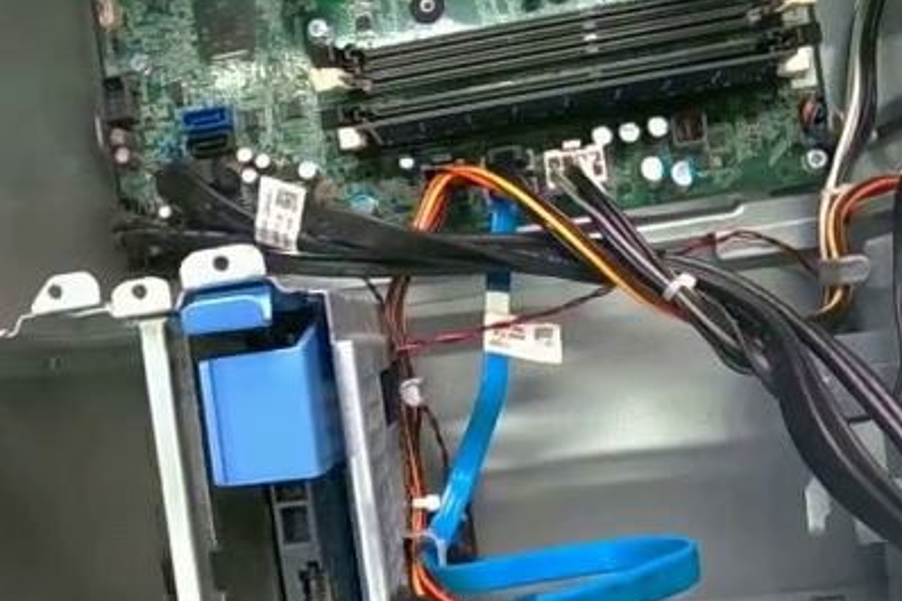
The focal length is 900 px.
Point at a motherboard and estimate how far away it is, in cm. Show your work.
Location: (350, 1)
Edge pixels: (98, 17), (812, 17)
Apparent size = 812 − 98 = 714 px
Actual size ≈ 24.3 cm
Distance = focal length × actual size / apparent size = 900 × 24.3 / 714 = 30.6 cm
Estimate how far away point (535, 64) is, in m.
0.299
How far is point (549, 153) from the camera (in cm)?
28.4
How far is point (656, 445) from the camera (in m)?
0.322
